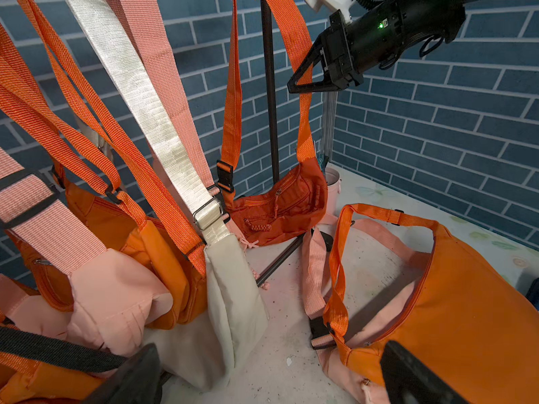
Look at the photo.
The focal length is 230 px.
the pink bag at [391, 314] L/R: right
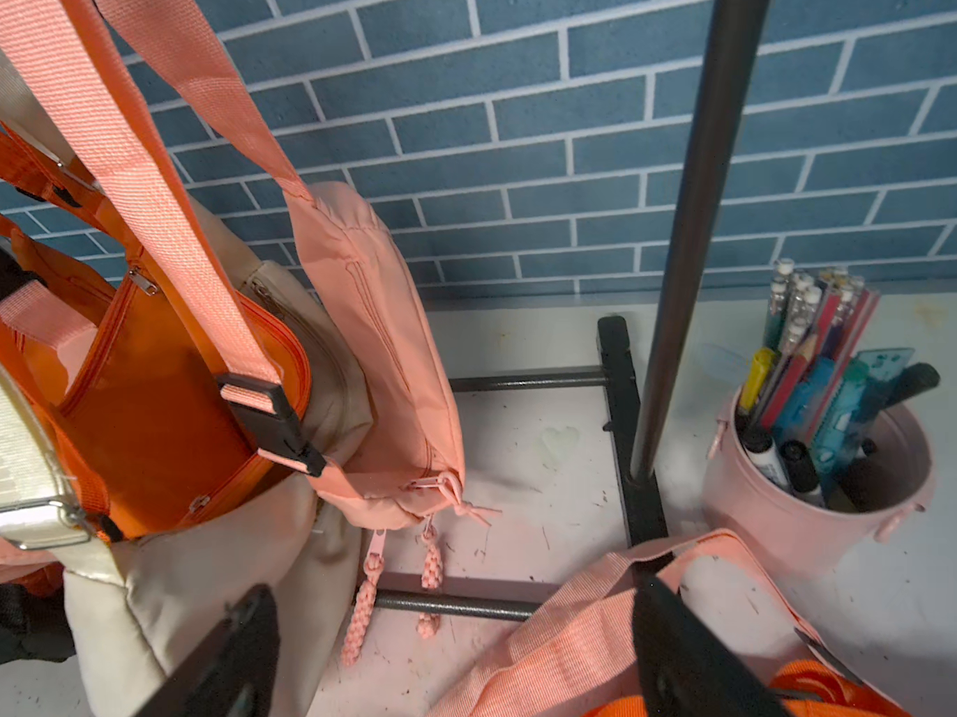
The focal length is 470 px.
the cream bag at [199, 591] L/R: left
